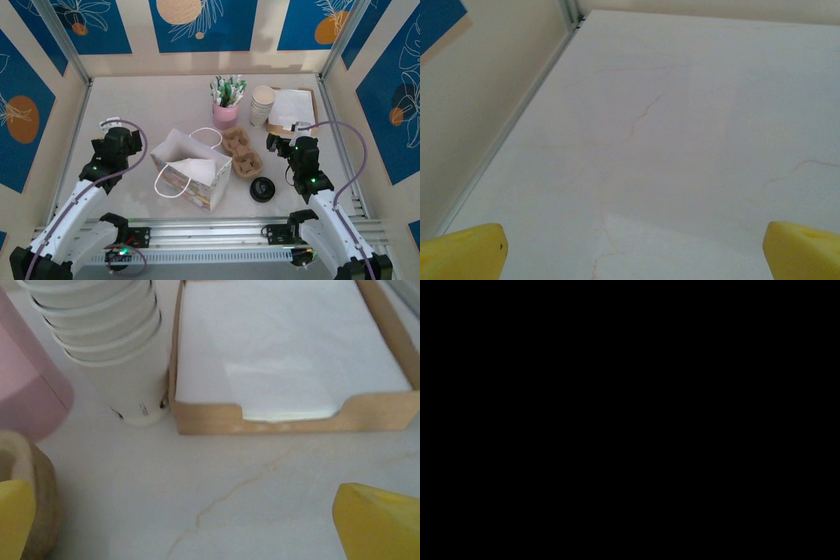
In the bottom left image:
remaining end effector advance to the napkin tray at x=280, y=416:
15.2 centimeters
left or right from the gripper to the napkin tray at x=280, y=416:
right
